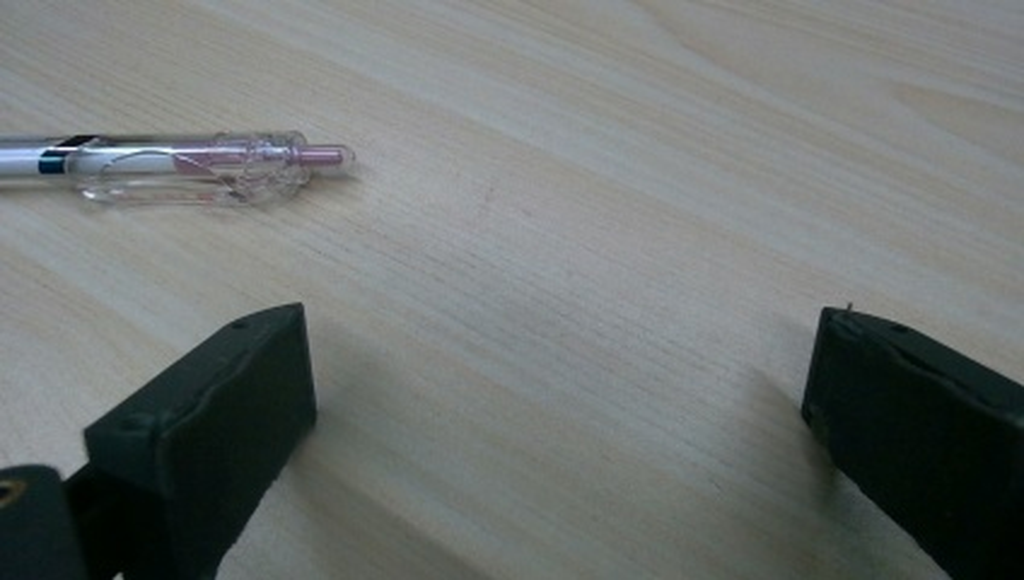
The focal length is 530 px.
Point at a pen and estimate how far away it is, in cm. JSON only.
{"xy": [182, 165], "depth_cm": 11.4}
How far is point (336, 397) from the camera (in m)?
0.10
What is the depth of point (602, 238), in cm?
11.5
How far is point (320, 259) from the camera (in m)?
0.11
